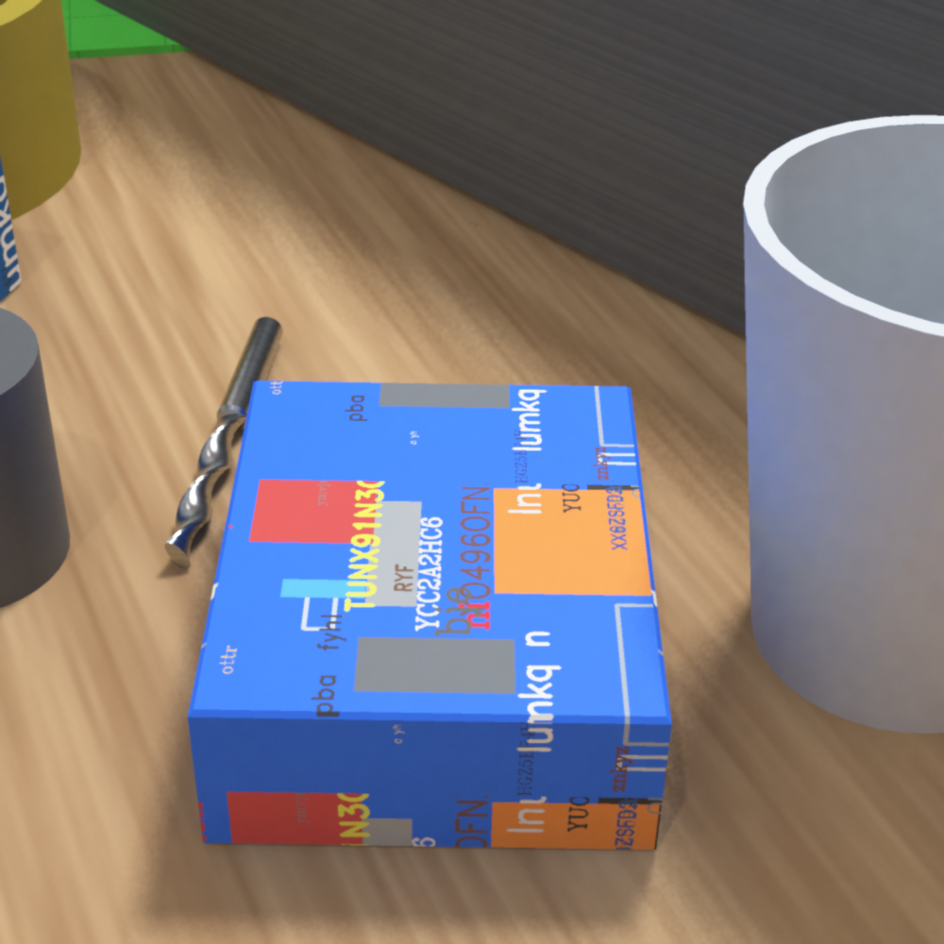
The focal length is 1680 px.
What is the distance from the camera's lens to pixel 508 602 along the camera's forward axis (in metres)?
0.26

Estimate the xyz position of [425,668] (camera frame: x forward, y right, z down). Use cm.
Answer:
(24.8, -0.7, 2.9)

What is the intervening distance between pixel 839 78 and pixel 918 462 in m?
0.12

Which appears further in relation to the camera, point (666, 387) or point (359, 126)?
point (359, 126)

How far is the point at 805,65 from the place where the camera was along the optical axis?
33.0 centimetres

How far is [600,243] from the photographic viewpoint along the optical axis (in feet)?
1.29

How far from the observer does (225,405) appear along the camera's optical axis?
340 millimetres

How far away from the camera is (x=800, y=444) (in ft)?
0.82

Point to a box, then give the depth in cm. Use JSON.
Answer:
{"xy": [433, 623], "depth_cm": 25.6}

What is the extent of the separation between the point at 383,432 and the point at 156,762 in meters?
0.07

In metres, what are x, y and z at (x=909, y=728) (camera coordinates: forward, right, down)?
(0.278, 0.072, 0.042)

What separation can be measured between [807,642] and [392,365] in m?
0.12

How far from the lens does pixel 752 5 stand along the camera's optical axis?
33.3 centimetres

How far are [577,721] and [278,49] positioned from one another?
0.899 ft

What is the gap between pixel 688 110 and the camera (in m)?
0.36

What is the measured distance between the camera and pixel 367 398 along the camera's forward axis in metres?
0.30

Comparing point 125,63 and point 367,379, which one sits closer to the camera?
point 367,379

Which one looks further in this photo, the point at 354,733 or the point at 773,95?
the point at 773,95
